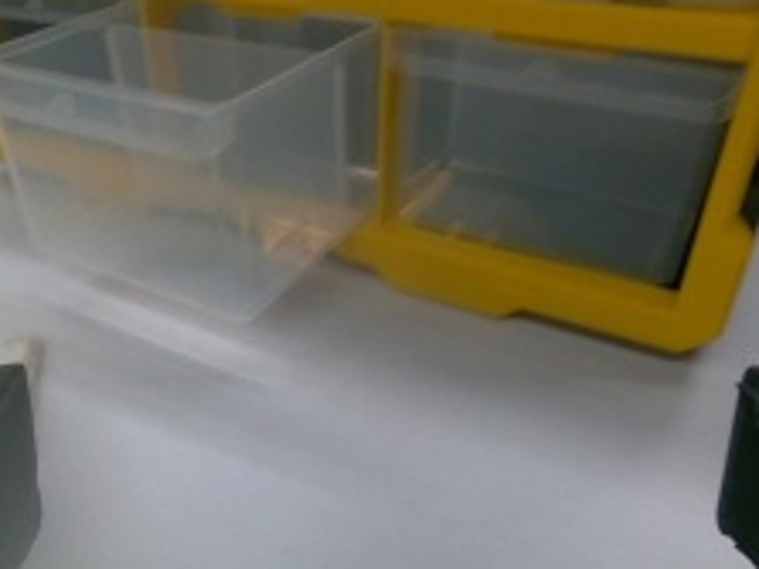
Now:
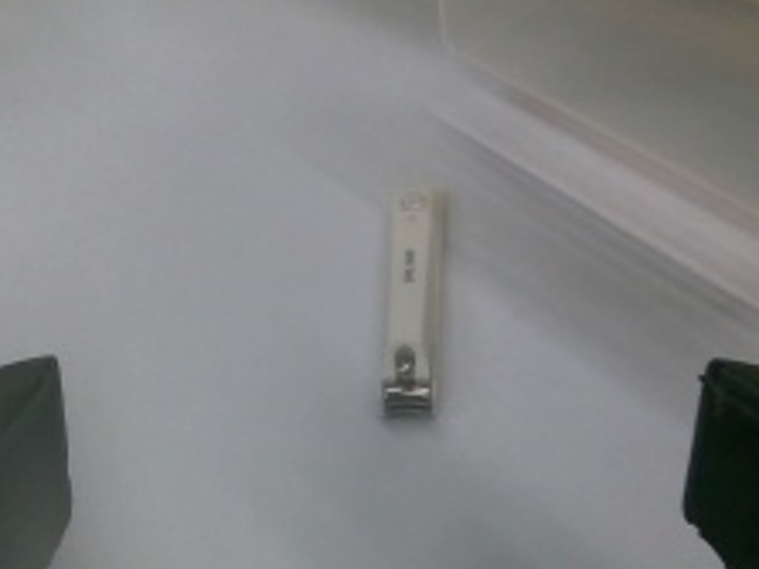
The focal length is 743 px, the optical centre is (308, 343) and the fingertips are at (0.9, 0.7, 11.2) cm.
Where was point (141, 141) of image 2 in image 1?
out of view
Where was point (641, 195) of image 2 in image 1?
[174, 327]
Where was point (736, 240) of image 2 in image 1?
[225, 342]
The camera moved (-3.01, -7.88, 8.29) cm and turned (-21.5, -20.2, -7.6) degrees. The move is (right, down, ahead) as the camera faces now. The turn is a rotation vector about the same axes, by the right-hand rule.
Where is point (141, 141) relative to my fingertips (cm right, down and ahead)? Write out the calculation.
In image 1: out of view, so can't triangulate
Estimated depth ≈ 24.7 cm
Right of the camera = (x - centre x) × depth / focal length = (141 - 308) × 24.7 / 743 = -5.6 cm
Down from the camera = (y - centre y) × depth / focal length = (141 - 343) × 24.7 / 743 = -6.7 cm
Offset = (right, down, depth) - fingertips = (-5.6, -6.7, 24.7) - (0.9, 0.7, 11.2) = (-6.5, -7.4, 13.5) cm
Would the fingertips close on that exact spot? no
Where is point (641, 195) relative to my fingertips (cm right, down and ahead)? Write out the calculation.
In image 1: (174, 327)
Lens distortion: small
Without the rotation = (174, 327) rotated by (21.5, 20.2, 7.6) degrees = (465, 28)
Shift in x = 465 - 641 = -176 px
Pixels from centre = 465 - 308 = 157 px
Depth = (focal length × move right - pixels from centre × move ahead) / shift = (743 × (-3.01) - 157 × 8.29) / (-176) = (-2236.43 - 1301.53) / (-176) = -3537.96 / (-176) = 20.1 cm
Right of the camera = (x - centre x) × depth / focal length = (641 - 308) × 20.1 / 743 = 9.0 cm
Down from the camera = (y - centre y) × depth / focal length = (195 - 343) × 20.1 / 743 = -4.0 cm
Offset = (right, down, depth) - fingertips = (9.0, -4.0, 20.1) - (0.9, 0.7, 11.2) = (8.1, -4.7, 8.9) cm
Would the fingertips close on that exact spot? no
